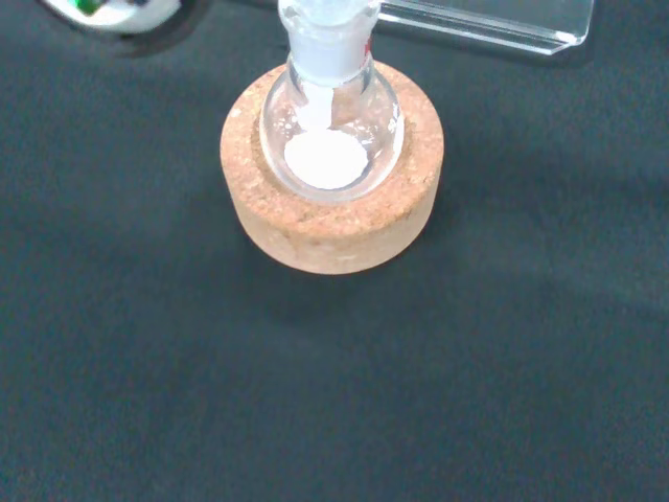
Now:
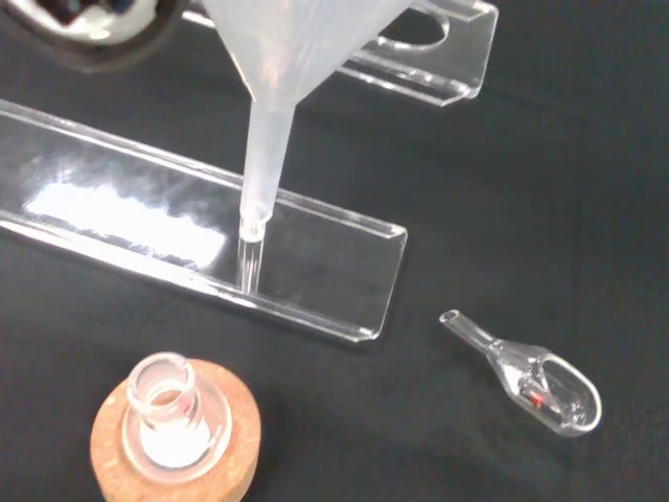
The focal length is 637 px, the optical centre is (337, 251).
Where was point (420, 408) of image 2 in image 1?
[652, 116]
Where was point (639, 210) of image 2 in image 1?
out of view
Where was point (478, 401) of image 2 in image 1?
out of view
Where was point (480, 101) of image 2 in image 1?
out of view
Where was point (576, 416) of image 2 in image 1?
out of view
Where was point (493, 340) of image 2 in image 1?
out of view
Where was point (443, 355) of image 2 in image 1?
out of view
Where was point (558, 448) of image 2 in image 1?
out of view
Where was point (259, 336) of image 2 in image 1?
[414, 46]
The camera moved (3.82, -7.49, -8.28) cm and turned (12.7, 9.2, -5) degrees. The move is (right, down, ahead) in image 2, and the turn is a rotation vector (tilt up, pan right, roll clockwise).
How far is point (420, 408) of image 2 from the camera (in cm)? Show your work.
Match in image 1: (652, 116)
Lens distortion: small
Without the rotation = (652, 116) rotated by (-12.7, -9.2, 5) degrees = (533, 284)
Parallax in y = 284 - 408 = -124 px
Pixels from centre = 284 - 251 = 33 px
Depth = (focal length * move down - pixels from centre * move ahead) / parallax = (637 * (-7.49) - 33 * (-8.28)) / (-124) = (-4771.13 - (-273.24)) / (-124) = -4497.89 / (-124) = 36.3 cm
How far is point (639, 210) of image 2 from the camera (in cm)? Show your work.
Match in image 1: out of view, so can't triangulate
Depth ≈ 51.4 cm
